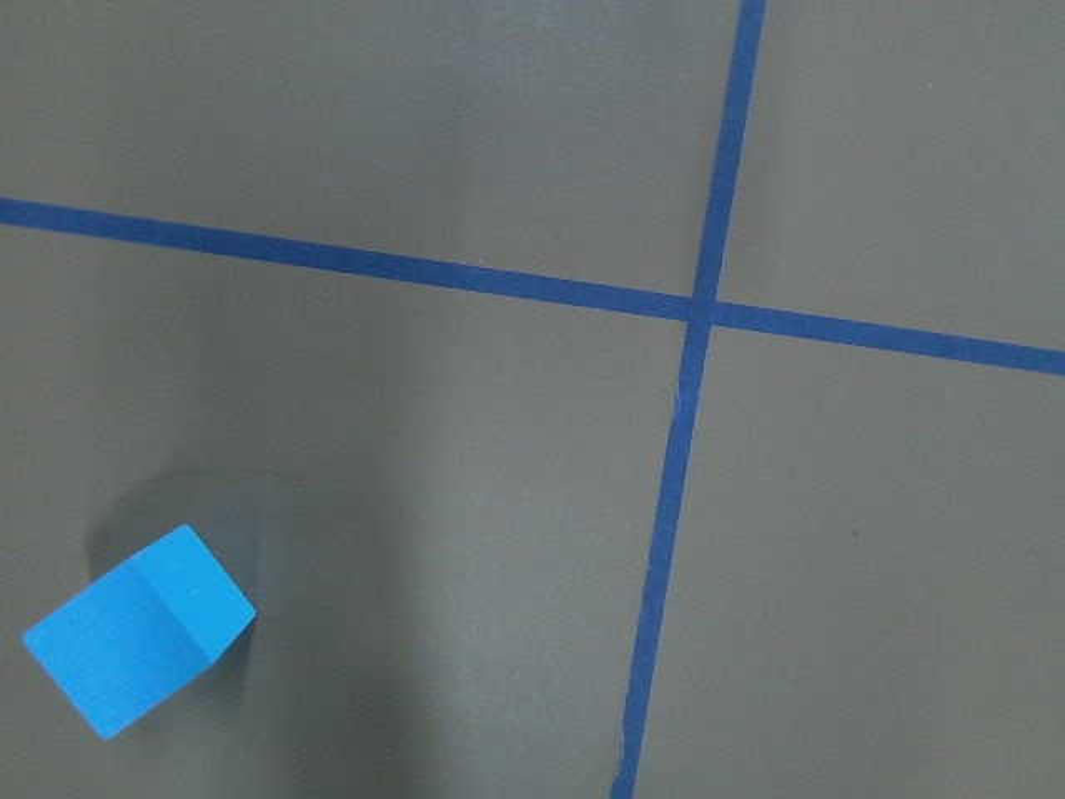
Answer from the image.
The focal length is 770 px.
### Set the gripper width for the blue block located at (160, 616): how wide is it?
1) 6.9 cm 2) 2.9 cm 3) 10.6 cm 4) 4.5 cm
4) 4.5 cm

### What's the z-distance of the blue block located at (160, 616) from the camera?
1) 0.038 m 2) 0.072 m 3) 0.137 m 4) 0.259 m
4) 0.259 m

